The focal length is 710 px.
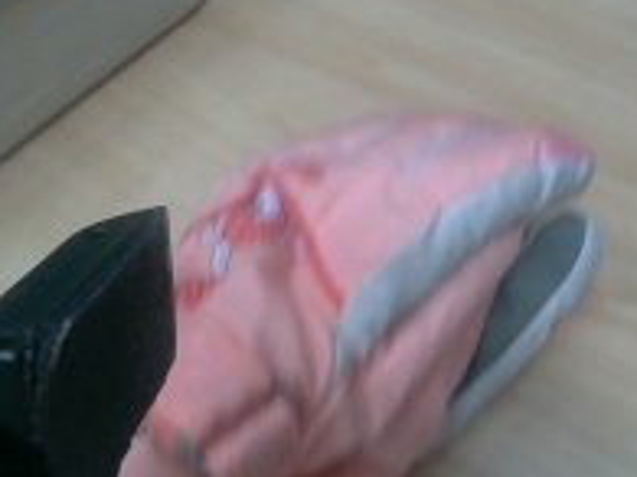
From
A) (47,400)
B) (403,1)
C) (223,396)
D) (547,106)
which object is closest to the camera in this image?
(47,400)

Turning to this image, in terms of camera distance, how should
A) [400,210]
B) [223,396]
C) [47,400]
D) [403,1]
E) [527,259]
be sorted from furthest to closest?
[403,1], [527,259], [400,210], [223,396], [47,400]

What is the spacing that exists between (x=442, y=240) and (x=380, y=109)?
0.159m

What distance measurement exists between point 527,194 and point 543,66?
0.576 feet

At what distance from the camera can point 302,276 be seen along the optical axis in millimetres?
192

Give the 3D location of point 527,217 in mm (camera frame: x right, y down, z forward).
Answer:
(61, -6, 203)

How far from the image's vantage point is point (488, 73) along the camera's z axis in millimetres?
349

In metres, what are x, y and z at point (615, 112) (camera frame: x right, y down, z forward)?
(0.141, -0.060, 0.325)

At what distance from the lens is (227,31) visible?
384 millimetres

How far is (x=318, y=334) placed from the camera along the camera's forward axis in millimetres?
184

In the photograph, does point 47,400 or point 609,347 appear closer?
point 47,400

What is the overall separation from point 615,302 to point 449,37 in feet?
0.564

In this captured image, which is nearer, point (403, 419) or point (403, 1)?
point (403, 419)

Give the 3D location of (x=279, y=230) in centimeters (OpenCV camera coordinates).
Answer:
(-1.0, -0.2, 19.7)

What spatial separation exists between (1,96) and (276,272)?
19.2 centimetres

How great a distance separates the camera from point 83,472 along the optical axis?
0.247ft

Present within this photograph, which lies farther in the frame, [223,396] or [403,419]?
[403,419]

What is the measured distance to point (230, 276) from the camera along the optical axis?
0.186m

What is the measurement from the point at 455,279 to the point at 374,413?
0.044m

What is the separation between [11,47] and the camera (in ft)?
1.007

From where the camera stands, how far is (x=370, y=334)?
0.188 m

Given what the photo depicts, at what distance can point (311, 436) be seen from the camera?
181 millimetres

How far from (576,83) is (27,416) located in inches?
12.85
